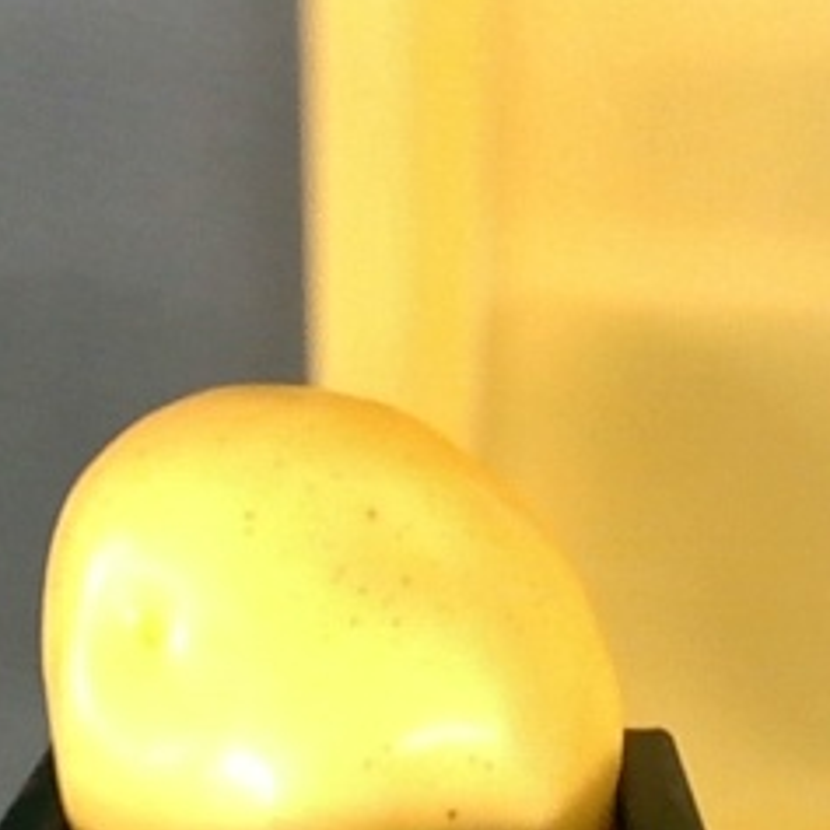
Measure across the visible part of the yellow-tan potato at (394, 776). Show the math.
Physical span ≈ 5.7 cm
Edges: (58, 785), (618, 771)
Apparent span = sqrt((618 - 58)^2 + (785 - 771)^2) = 560 px
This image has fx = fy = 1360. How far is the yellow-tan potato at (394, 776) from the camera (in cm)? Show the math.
Distance from the camera = focal length * physical span / apparent span = 1360 * 5.7 / 560 = 13.8 cm
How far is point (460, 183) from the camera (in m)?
0.234
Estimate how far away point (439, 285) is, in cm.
23.4
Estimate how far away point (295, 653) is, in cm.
12.8
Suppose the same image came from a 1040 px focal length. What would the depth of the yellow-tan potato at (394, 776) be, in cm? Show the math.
Distance from the camera = focal length * physical span / apparent span = 1040 * 5.7 / 560 = 10.6 cm
